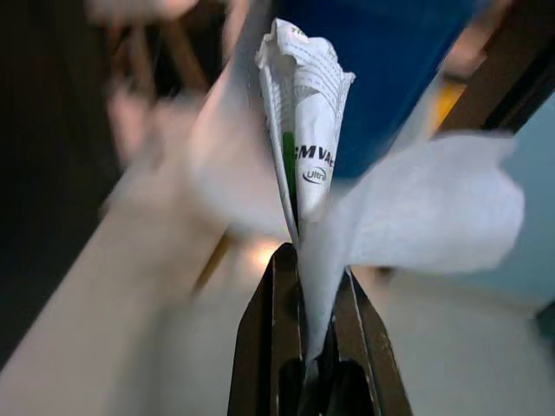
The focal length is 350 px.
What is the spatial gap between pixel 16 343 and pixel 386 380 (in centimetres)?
101.4

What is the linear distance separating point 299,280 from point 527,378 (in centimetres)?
113.5

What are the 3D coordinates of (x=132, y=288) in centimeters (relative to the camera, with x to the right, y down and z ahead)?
(-37.2, 20.9, 90.2)

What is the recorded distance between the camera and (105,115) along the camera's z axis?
96.4 cm

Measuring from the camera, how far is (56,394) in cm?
78.1

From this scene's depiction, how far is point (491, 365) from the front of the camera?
2.990 feet

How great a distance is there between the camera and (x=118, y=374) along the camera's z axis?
0.803m

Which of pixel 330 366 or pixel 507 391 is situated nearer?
pixel 330 366

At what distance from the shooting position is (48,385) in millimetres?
787

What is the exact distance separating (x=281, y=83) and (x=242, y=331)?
3.22 inches

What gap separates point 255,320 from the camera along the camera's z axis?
0.236ft

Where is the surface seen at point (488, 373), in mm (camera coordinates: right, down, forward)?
(539, 427, 896)

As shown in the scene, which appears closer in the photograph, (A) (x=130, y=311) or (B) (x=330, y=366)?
(B) (x=330, y=366)

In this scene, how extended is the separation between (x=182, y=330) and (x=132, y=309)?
0.136 metres

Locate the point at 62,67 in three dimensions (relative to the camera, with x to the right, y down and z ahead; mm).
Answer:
(-494, -320, 813)

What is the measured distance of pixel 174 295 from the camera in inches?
35.62

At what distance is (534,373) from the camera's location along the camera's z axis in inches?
36.24

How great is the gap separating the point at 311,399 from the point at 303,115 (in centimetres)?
7.5

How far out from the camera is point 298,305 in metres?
0.073

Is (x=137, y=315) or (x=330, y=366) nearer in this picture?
(x=330, y=366)

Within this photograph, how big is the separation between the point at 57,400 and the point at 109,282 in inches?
10.68
